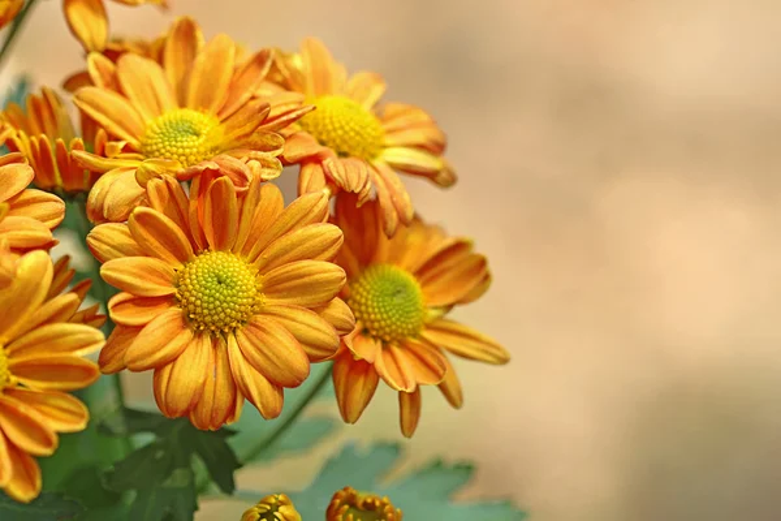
[INFO] the orange-tipped petal at (465, 341) long side: 1.9 cm
[INFO] the yellow pollen disc at (345, 128) long side: 1.7 cm
[INFO] the orange petal at (57, 341) long side: 1.7 cm
[INFO] closer one (the yellow pollen disc at (345, 128), the orange petal at (57, 341)): the orange petal
[INFO] the orange chrysanthemum flower at (223, 296) - width: 4.5 cm
[INFO] the orange-tipped petal at (465, 341) depth estimate: 30.5 cm
[INFO] required jaw opening for the orange-tipped petal at (465, 341): 0.6 cm
